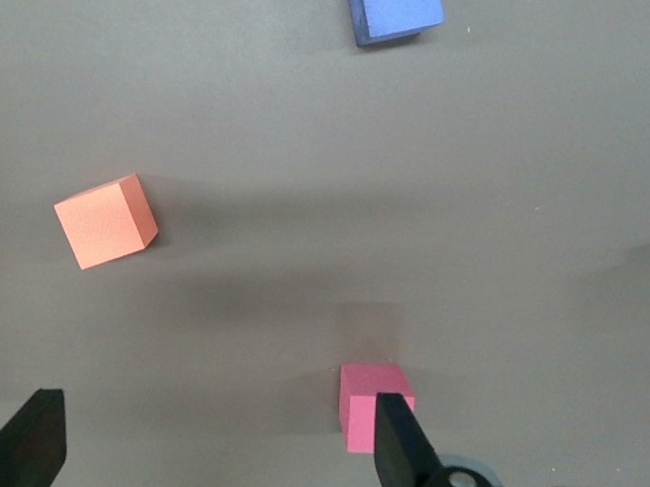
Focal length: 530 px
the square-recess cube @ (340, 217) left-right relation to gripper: not found
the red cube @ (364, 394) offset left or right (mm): 108 right
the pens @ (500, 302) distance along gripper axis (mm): no pens in this image
